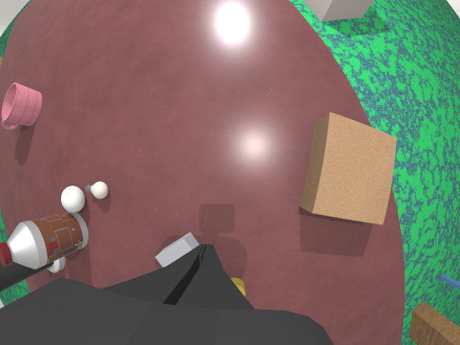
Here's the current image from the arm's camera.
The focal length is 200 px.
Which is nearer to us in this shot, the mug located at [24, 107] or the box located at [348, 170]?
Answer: box
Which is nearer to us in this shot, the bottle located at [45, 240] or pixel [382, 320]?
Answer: bottle located at [45, 240]
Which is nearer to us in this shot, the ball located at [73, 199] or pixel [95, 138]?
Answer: ball located at [73, 199]
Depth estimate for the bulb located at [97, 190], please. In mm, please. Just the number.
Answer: 233
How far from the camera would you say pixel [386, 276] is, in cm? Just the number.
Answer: 23.3
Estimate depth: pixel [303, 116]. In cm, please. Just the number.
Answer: 24.4
